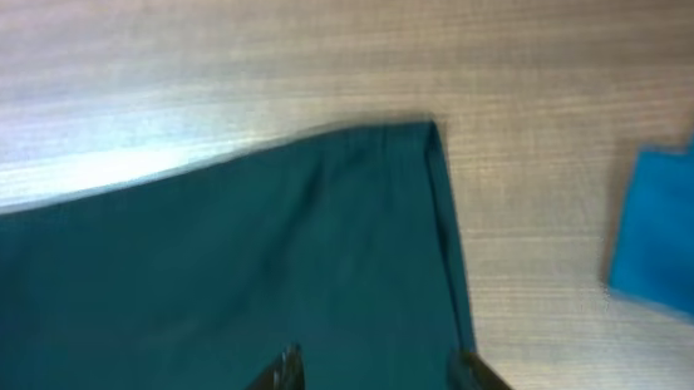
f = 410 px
How much more forward travel do the fingers need to be level with the cloth at column 161, row 279?
Approximately 0.143 m
Where does the cloth at column 161, row 279 sit, left or right, with respect to the gripper?
Left
